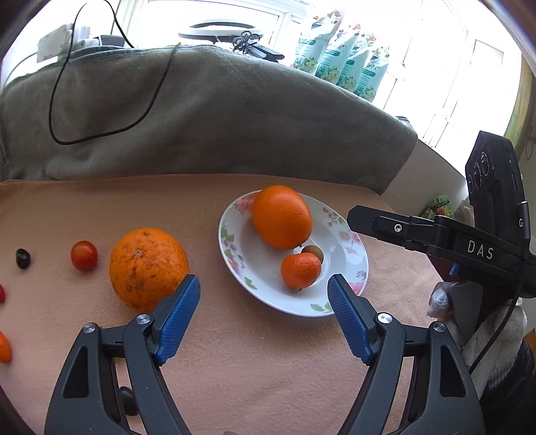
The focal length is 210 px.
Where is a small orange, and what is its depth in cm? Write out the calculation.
Location: (300, 269)
Edges: (281, 276), (320, 263)
Span in the image = √((320 - 281)² + (276 - 263)²) = 41 px
True span ≈ 4.0 cm
Depth = focal length × true span / span in the image = 210 × 4.0 / 41 = 20.5 cm
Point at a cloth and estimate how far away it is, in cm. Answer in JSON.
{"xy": [226, 112], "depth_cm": 22.4}
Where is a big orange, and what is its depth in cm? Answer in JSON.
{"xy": [149, 266], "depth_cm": 13.2}
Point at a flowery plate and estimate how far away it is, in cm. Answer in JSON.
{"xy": [254, 262], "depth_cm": 21.3}
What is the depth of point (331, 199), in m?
0.352
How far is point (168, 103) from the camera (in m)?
0.197
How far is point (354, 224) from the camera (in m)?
0.131
